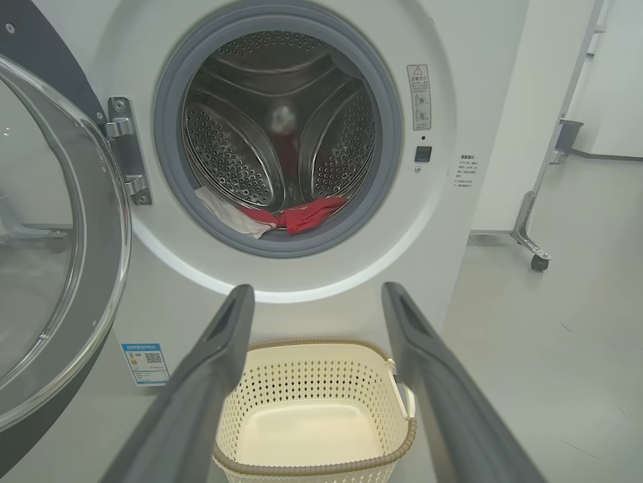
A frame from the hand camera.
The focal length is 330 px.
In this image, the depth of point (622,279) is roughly 1035 mm.
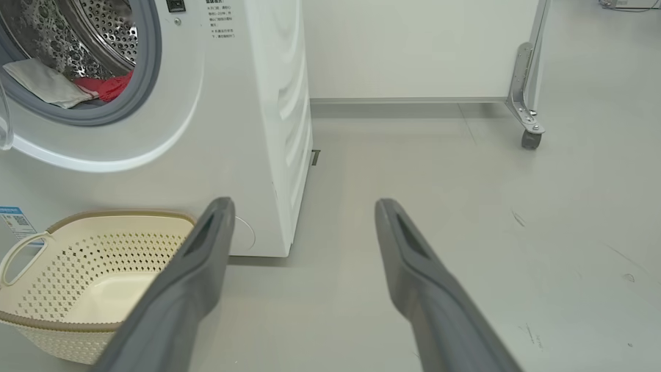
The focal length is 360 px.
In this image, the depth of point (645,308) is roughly 532 mm.
